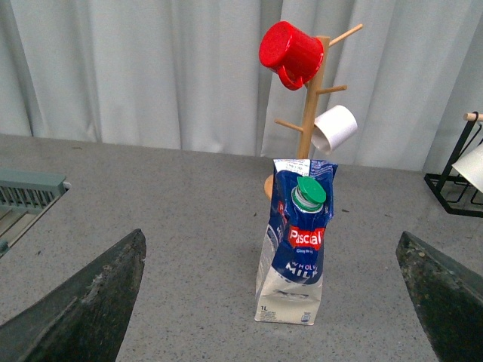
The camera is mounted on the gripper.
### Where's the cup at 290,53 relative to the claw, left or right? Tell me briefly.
The cup at 290,53? right.

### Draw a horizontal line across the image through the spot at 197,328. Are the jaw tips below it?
No.

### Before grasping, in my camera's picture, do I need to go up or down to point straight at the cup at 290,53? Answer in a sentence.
Shift up, then it points at the cup at 290,53.

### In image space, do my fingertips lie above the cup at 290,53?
No.

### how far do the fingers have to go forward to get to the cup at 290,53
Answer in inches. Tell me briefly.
Something like 14.3 in.

